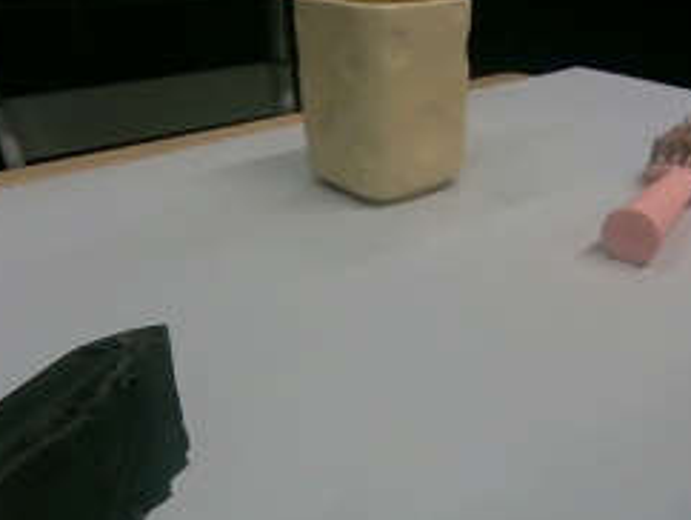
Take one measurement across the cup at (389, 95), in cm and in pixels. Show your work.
Actual size ≈ 9.9 cm
Edges: (301, 95), (466, 95)
Size in pixels = 466 - 301 = 165 px
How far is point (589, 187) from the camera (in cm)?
41.1
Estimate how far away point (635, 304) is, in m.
0.29
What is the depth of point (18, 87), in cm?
147.2
